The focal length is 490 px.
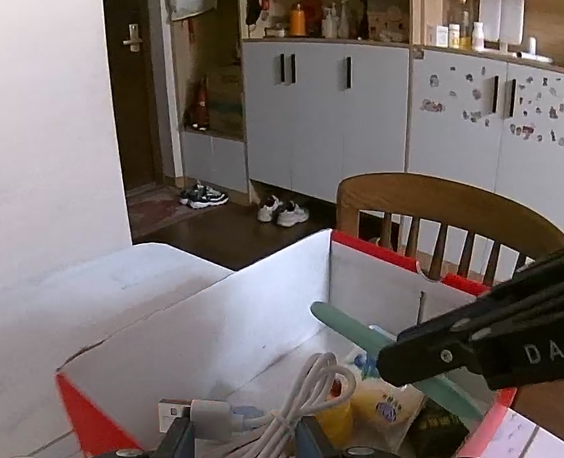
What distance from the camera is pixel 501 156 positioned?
5.815ft

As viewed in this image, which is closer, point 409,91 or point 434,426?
point 434,426

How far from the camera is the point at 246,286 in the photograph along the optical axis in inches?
15.01

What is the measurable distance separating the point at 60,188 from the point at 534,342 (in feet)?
4.28

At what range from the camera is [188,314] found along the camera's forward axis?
1.112 feet

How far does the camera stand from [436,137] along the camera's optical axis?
6.388ft

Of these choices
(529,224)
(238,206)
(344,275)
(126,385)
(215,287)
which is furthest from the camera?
(238,206)

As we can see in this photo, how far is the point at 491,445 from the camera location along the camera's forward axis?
336mm

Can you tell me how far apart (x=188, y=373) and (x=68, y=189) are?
1.06 meters

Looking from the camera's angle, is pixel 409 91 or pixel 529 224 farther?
pixel 409 91

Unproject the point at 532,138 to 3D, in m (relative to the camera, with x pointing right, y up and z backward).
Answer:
(0.941, 0.369, -1.662)

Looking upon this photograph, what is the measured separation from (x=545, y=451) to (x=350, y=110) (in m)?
2.02

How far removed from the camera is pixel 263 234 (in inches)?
102.77

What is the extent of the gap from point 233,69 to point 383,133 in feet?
3.37

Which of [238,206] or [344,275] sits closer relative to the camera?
[344,275]

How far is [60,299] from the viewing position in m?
0.54

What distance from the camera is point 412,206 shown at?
874mm

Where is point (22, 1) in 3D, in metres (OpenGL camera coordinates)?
(-0.618, 0.595, -1.002)

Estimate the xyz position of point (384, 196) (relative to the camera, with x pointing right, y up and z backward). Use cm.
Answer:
(18.8, 6.2, -89.2)

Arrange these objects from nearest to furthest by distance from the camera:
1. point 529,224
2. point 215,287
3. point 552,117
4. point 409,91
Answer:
point 215,287 → point 529,224 → point 552,117 → point 409,91

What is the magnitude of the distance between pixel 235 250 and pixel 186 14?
1.56 meters

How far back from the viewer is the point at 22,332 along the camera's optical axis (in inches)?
18.96

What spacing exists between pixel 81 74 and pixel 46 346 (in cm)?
95.3
